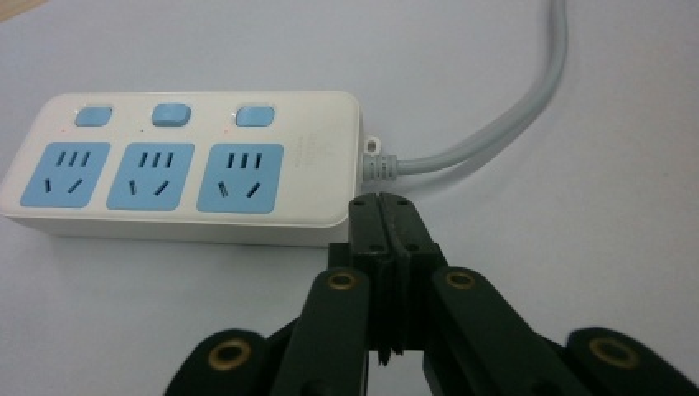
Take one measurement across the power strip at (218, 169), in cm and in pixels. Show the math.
True span ≈ 16.4 cm
Opposite edges: (10, 169), (358, 169)
Span in the image = 358 - 10 = 348 px
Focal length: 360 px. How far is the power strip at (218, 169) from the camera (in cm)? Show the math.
Distance = focal length · true span / span in the image = 360 · 16.4 / 348 = 17.0 cm
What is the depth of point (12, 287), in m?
0.174
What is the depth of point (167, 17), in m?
0.252
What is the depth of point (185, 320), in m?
0.161
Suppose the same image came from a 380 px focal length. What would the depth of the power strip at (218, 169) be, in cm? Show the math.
Distance = focal length · true span / span in the image = 380 · 16.4 / 348 = 17.9 cm
